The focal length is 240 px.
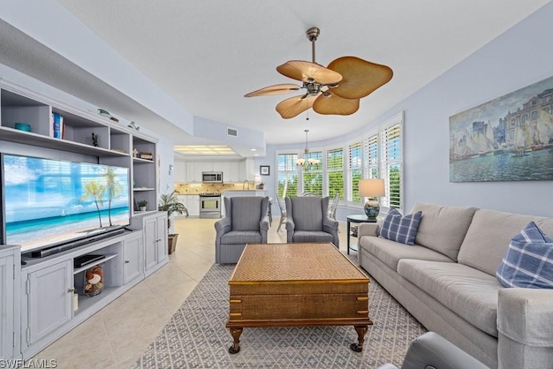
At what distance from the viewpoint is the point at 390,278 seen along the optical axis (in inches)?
97.5

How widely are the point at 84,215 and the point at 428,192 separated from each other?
4157 mm

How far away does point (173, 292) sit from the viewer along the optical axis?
273 cm

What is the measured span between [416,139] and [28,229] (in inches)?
177

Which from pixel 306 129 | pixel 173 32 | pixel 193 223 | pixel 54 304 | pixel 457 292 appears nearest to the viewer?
pixel 457 292

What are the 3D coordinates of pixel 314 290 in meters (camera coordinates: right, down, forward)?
(0.27, 0.77, 1.76)

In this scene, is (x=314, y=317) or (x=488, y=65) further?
(x=488, y=65)

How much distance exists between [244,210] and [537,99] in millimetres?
3515

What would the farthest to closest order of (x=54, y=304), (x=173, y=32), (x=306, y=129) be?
(x=306, y=129)
(x=173, y=32)
(x=54, y=304)

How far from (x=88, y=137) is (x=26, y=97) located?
97 centimetres

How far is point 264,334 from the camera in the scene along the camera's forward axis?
75.4 inches

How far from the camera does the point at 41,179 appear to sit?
191 centimetres

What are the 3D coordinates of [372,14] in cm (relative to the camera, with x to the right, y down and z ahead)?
(80, -142, 205)

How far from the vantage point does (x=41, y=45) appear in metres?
1.79

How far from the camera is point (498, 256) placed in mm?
1847

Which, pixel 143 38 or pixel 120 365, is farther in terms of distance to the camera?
pixel 143 38

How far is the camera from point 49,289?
1845 mm

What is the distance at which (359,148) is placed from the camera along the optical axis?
599 cm

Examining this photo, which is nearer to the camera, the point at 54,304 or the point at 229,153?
the point at 54,304

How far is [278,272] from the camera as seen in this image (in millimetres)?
1937

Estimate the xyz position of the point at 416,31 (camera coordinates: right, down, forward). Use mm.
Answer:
(1296, -1416, 2264)

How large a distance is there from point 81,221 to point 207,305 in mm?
1434

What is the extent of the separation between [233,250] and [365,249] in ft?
6.00
